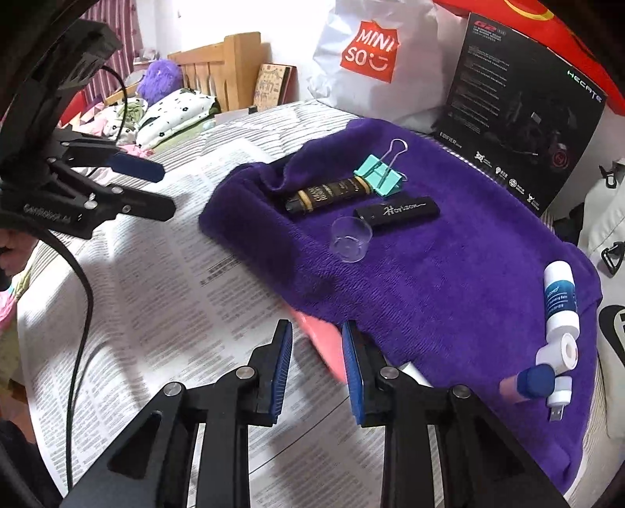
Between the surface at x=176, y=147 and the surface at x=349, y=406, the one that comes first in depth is the surface at x=349, y=406.
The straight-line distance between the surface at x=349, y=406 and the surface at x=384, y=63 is 361 mm.
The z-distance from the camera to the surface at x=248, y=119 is 308 mm.
